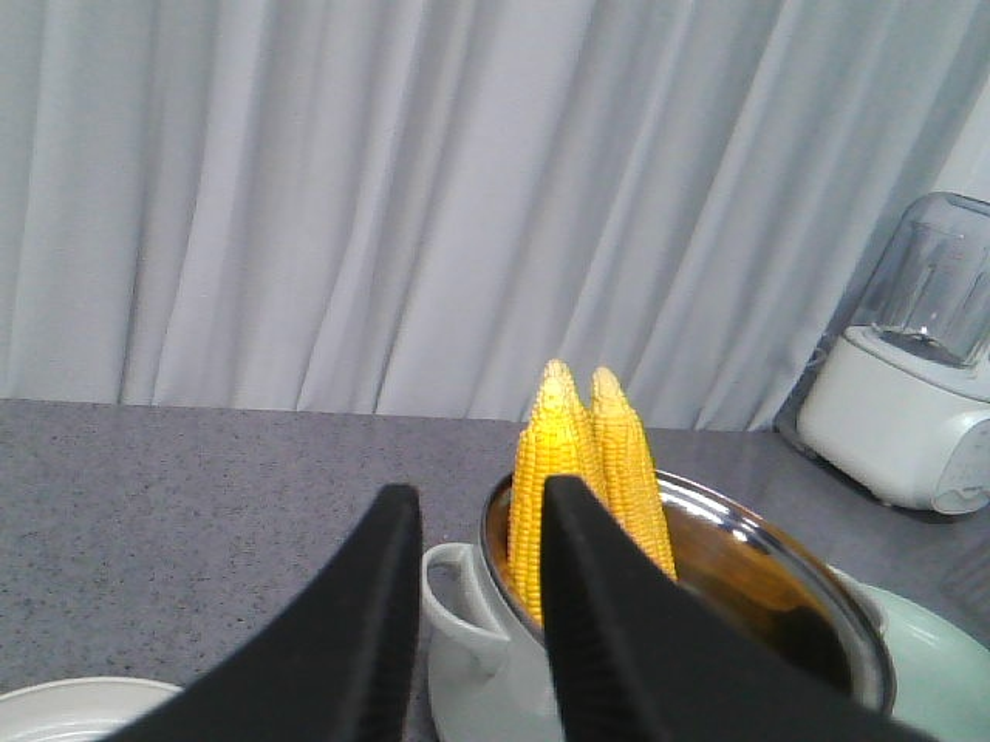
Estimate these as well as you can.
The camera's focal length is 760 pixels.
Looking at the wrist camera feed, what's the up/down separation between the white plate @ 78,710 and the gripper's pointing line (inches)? 9.8 down
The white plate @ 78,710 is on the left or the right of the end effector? left
